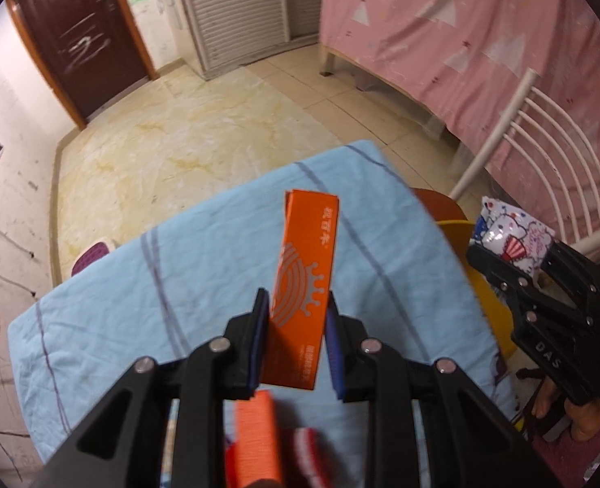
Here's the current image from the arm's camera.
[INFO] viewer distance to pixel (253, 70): 154.2 centimetres
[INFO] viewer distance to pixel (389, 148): 120.7 centimetres
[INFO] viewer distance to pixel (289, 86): 143.7 centimetres
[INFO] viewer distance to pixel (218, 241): 20.3 centimetres
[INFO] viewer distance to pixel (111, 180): 119.9 centimetres
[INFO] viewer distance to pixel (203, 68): 141.7 centimetres
